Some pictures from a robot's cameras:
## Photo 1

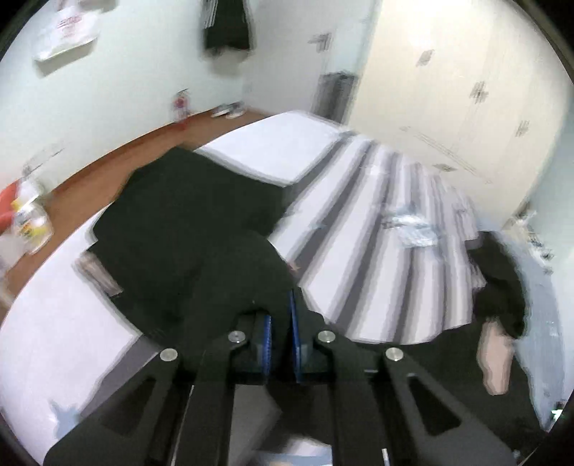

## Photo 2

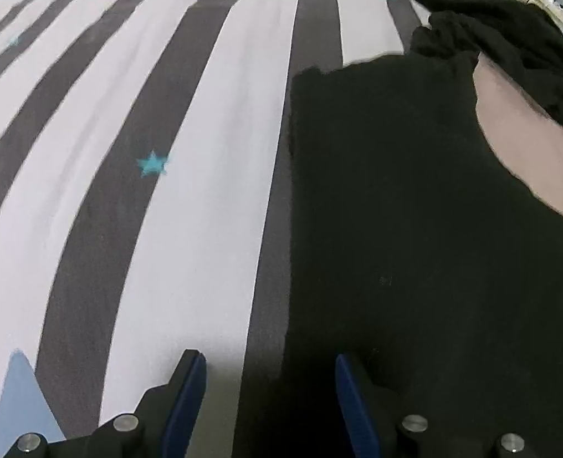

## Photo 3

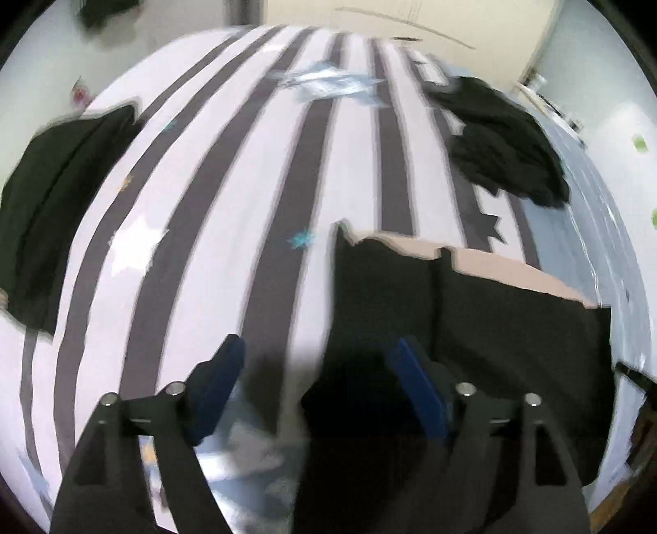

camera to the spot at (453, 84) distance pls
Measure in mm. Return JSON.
{"result_mm": 443}

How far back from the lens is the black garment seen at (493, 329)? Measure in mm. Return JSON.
{"result_mm": 187}

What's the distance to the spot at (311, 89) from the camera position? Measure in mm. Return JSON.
{"result_mm": 335}

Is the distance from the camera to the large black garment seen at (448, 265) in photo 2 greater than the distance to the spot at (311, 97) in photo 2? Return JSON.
{"result": false}

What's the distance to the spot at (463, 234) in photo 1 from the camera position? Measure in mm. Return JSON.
{"result_mm": 529}

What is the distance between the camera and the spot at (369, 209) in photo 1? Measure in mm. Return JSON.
{"result_mm": 485}

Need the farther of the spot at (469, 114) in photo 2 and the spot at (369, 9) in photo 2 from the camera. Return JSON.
{"result": "spot at (369, 9) in photo 2"}

